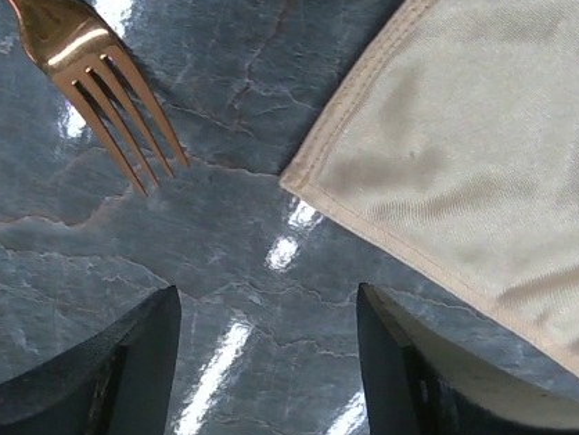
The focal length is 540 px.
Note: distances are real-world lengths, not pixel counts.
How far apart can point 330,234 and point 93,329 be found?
0.10 m

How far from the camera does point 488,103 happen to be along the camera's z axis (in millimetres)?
172

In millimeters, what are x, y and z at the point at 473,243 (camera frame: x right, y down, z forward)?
(66, 9, 198)

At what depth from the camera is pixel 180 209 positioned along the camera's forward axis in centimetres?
18.4

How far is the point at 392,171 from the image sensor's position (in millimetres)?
181

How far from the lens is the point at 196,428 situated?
0.790 feet

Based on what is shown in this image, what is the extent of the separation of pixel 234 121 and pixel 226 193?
0.084 feet

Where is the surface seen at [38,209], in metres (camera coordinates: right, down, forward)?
(-0.085, -0.003, 0.181)

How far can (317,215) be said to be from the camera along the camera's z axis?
18.8cm

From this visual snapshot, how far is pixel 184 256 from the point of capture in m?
0.19

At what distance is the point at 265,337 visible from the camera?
0.21m

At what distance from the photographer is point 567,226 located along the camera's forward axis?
197 mm

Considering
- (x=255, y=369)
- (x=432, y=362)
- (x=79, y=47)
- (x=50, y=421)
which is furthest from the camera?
(x=255, y=369)

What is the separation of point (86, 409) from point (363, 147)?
124 millimetres

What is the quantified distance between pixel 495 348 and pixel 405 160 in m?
0.10

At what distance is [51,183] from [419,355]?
0.13 m

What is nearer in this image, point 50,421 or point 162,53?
point 50,421

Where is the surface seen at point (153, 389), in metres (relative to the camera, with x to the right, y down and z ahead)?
(-0.030, 0.037, 0.115)

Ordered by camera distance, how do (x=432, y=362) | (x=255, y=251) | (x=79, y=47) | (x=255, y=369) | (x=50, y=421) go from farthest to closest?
(x=255, y=369) → (x=255, y=251) → (x=79, y=47) → (x=432, y=362) → (x=50, y=421)

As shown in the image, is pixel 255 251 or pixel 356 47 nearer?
pixel 356 47

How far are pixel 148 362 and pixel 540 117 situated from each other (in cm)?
14.1

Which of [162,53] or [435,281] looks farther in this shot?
[435,281]

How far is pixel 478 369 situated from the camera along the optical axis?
0.303ft
